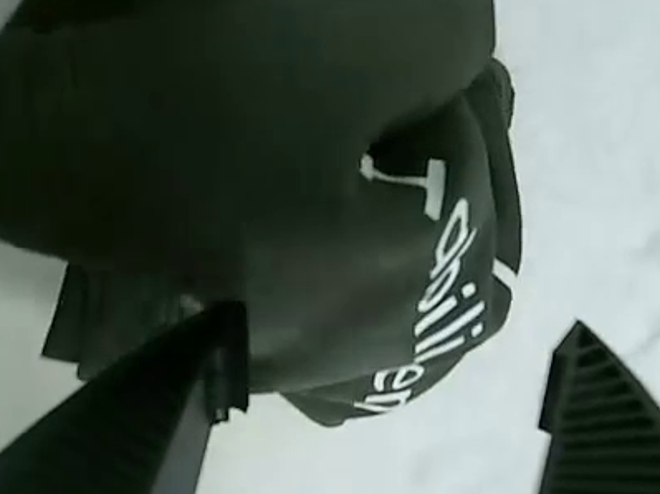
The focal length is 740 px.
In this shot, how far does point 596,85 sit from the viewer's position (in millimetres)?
200

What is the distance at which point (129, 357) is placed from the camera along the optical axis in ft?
0.366

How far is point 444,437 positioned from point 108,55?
6.03 inches

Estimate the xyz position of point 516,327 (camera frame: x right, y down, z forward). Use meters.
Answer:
(0.052, 0.023, 0.214)

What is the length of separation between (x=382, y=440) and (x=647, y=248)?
9.1 centimetres

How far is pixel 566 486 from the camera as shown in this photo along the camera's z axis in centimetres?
9.3

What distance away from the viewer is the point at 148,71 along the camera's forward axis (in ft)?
0.359

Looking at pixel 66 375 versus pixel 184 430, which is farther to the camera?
pixel 66 375

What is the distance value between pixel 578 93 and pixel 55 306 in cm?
15.1

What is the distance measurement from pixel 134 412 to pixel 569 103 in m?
0.147

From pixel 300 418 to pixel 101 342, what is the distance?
0.060 meters

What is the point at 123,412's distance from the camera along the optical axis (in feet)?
0.325

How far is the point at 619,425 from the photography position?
0.104 metres

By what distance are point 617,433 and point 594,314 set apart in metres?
0.119

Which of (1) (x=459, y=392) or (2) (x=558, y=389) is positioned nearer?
(2) (x=558, y=389)

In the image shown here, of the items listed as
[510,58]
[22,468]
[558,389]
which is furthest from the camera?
[510,58]

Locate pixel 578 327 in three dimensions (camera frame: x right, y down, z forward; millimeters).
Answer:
(41, 14, 128)

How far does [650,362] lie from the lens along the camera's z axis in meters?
0.220

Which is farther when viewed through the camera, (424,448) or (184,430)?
(424,448)

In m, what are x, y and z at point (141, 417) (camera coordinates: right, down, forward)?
(-0.025, 0.023, 0.099)

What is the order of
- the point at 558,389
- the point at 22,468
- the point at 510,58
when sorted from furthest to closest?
the point at 510,58 → the point at 558,389 → the point at 22,468

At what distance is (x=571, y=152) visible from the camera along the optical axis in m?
0.203

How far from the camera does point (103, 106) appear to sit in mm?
109
